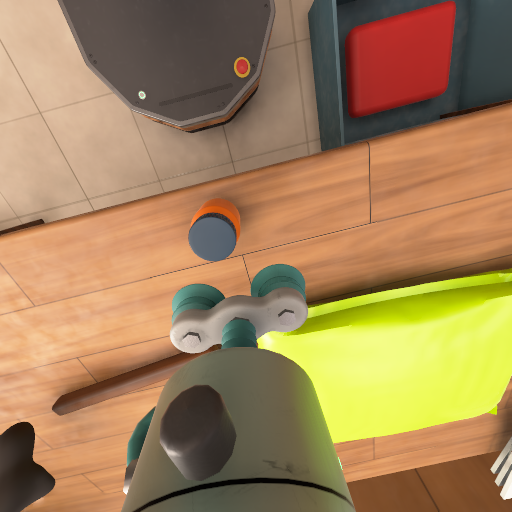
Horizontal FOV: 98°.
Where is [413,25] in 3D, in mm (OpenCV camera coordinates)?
(545, -798, 759)

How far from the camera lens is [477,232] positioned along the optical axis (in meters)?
0.356

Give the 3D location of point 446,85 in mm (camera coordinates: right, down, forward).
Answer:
(731, -654, 841)

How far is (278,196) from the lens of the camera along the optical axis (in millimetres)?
311

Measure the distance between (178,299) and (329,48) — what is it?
941mm

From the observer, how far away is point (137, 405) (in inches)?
18.42

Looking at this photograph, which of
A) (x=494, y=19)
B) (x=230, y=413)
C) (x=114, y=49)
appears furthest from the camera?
(x=494, y=19)

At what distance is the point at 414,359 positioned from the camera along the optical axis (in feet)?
1.123

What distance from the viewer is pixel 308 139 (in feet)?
3.147

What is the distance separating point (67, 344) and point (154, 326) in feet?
0.523

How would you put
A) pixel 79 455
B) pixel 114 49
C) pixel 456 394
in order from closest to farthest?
pixel 456 394
pixel 79 455
pixel 114 49

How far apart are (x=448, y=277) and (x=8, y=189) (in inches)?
61.64

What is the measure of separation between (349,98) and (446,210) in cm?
76.7

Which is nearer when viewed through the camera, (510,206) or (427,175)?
(427,175)

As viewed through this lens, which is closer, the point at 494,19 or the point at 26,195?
the point at 494,19

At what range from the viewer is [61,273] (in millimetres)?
335

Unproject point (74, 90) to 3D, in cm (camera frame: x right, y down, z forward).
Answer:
(-69.2, -63.1, 83.5)

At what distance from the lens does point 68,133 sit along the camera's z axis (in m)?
0.889

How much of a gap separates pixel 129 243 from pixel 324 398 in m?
0.398

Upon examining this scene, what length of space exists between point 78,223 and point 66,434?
0.513 m

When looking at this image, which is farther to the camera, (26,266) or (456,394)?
(456,394)

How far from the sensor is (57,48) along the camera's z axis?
0.784m

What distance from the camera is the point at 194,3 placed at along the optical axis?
58.0cm
